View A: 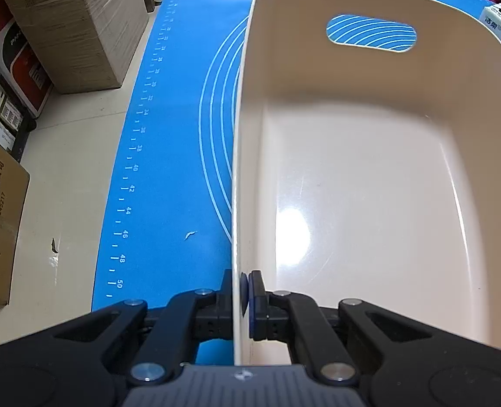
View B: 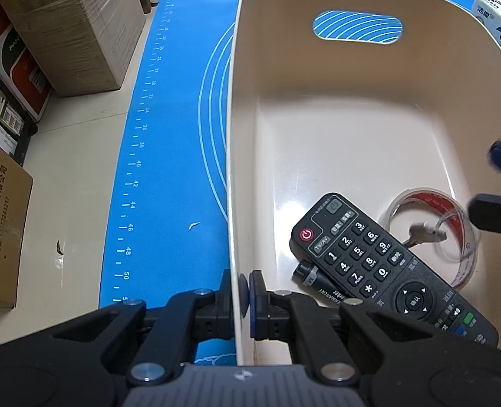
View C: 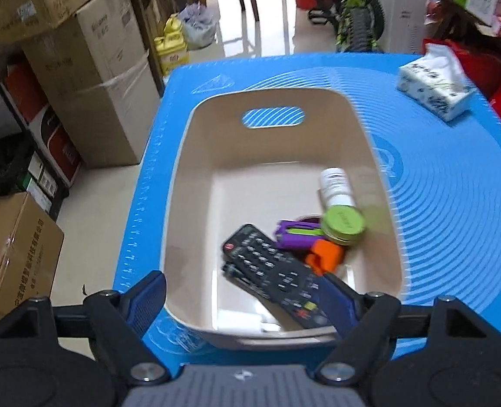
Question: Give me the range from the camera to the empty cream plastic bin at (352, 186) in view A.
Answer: 25.0cm

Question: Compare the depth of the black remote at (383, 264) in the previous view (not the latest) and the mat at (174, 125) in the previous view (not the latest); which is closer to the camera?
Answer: the black remote

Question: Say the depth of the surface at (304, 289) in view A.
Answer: 21.7cm

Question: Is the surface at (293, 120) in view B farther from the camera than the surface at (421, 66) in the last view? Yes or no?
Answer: no

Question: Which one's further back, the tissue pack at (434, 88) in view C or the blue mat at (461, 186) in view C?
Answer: the tissue pack

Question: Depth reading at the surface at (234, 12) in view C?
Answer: 214.1cm

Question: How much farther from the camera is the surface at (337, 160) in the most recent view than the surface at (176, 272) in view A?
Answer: 21.7cm

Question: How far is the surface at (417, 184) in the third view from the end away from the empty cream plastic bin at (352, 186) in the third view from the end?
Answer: 6.1cm

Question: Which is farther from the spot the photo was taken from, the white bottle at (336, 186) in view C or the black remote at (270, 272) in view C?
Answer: the white bottle

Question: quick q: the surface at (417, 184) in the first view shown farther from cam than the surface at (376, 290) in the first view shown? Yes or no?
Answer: yes

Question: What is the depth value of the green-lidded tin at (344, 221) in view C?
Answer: 35.1cm

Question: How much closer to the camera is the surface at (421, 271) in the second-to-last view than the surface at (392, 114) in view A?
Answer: 9.2cm

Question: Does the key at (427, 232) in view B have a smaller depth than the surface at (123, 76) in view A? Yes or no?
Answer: yes

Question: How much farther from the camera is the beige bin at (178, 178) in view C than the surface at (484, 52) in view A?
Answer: 14.0cm

